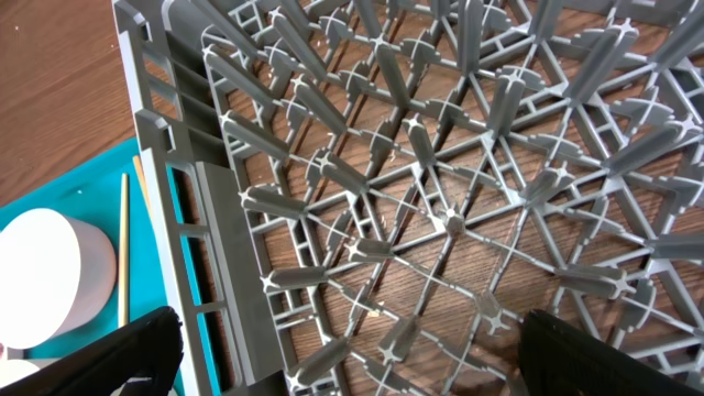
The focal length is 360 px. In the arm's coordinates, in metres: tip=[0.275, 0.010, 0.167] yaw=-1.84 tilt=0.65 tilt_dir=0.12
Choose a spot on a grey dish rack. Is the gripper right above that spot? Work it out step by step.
Grey dish rack: pixel (189, 143)
Spot straight below the gripper: (415, 282)
Gap right in the picture: about -0.158 m
Gap up in the picture: about 0.100 m
Picture right, in the arm's axes = (cos(yaw), sin(yaw)) = (cos(-1.84), sin(-1.84)) = (-0.266, -0.964)
Picture up, in the arm's axes = (-sin(yaw), cos(yaw)) = (0.964, -0.266)
Move = gap right * picture right + gap up * picture up = -0.158 * (-0.266, -0.964) + 0.100 * (0.964, -0.266) = (0.138, 0.126) m
Target = tip + move = (0.275, 0.010) + (0.138, 0.126) = (0.413, 0.136) m
Length of the move = sqrt(0.138^2 + 0.126^2) = 0.187 m
Lined up (within 0.02 m)? 0.187 >= 0.02, so no
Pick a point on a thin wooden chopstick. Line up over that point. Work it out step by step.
Thin wooden chopstick: pixel (123, 259)
Spot straight below the gripper: (415, 282)
Gap right in the picture: about -0.273 m
Gap up in the picture: about 0.013 m
Picture right, in the arm's axes = (cos(yaw), sin(yaw)) = (cos(-1.84), sin(-1.84)) = (-0.266, -0.964)
Picture up, in the arm's axes = (-sin(yaw), cos(yaw)) = (0.964, -0.266)
Move = gap right * picture right + gap up * picture up = -0.273 * (-0.266, -0.964) + 0.013 * (0.964, -0.266) = (0.085, 0.260) m
Target = tip + move = (0.275, 0.010) + (0.085, 0.260) = (0.360, 0.270) m
Length of the move = sqrt(0.085^2 + 0.260^2) = 0.274 m
Lined up already (within 0.02 m)? 0.274 >= 0.02, so no
